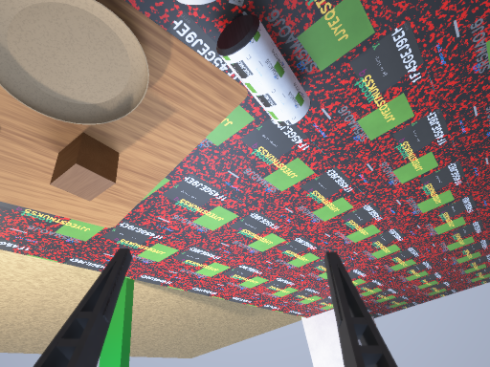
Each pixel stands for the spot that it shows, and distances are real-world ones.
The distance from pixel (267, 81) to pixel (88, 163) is 25 cm.
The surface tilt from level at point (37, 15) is 0°.
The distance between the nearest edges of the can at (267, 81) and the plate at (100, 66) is 8 cm.
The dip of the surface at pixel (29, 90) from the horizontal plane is 27°.
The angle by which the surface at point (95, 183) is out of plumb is 90°.
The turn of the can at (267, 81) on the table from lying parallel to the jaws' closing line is 57°.
